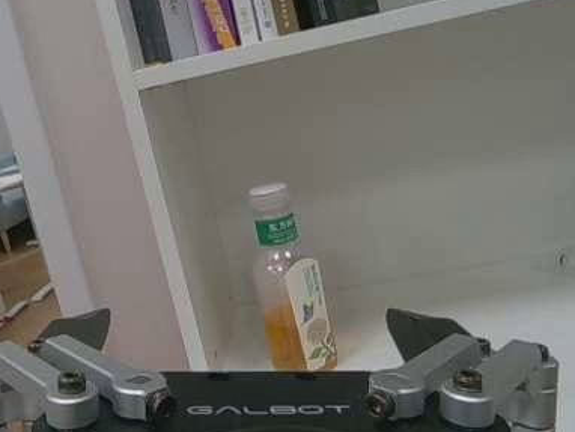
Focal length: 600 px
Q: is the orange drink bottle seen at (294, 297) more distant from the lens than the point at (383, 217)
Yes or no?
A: No
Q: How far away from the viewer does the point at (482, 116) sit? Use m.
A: 0.763 metres
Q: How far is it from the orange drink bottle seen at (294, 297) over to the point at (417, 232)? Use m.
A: 0.278 metres
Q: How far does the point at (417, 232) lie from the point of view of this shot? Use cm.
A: 80.4 centimetres
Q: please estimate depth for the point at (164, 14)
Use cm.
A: 58.1 centimetres
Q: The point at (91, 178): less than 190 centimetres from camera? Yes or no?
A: Yes
